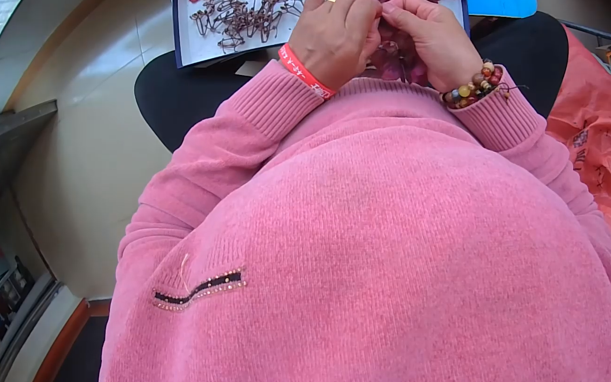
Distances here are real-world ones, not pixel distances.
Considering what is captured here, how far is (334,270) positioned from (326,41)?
0.594ft

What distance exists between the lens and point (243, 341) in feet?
0.36

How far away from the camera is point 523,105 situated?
0.20 m

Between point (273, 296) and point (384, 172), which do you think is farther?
point (384, 172)

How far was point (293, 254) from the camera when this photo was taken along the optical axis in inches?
4.97

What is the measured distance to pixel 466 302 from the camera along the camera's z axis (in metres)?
0.11

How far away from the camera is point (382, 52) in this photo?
0.835 feet

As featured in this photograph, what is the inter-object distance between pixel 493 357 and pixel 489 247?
0.05m

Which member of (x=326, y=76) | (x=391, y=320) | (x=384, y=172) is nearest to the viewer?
(x=391, y=320)

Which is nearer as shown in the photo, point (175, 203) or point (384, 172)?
point (384, 172)

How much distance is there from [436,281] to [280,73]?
0.706 ft

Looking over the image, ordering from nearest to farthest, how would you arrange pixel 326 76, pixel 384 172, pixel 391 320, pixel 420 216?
pixel 391 320 → pixel 420 216 → pixel 384 172 → pixel 326 76

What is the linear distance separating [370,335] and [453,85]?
0.22 metres

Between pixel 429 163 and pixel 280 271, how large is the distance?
98 mm

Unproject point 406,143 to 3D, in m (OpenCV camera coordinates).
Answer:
(0.061, -0.030, 0.168)

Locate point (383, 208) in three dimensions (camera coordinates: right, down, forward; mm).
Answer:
(38, 8, 136)

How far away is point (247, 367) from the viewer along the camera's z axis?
0.10 metres

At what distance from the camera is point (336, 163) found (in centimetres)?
15.7

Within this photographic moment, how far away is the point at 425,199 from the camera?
0.13 metres

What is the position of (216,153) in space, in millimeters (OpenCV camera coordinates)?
(-81, -35, 250)

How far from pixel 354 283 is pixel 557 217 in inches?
4.82

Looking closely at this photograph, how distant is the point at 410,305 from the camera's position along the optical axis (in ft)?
0.34

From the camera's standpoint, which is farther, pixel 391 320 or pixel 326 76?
pixel 326 76
